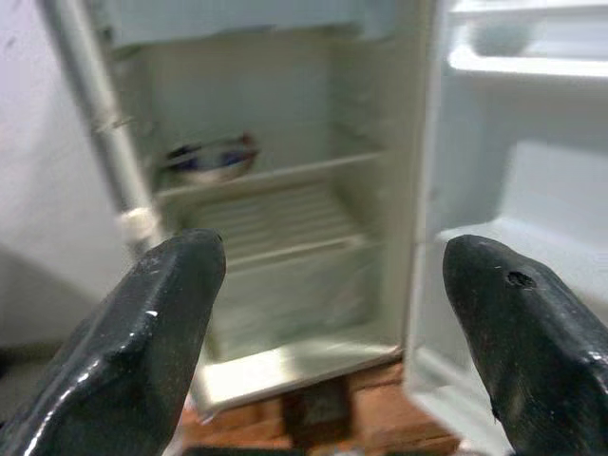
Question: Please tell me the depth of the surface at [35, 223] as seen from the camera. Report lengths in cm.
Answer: 91.4 cm

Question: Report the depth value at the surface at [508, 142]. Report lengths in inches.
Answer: 17.2 in

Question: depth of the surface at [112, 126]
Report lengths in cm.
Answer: 44.8 cm

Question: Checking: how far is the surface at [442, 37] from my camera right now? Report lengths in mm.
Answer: 372 mm

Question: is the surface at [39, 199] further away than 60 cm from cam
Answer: yes

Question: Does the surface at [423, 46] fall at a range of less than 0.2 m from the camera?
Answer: no

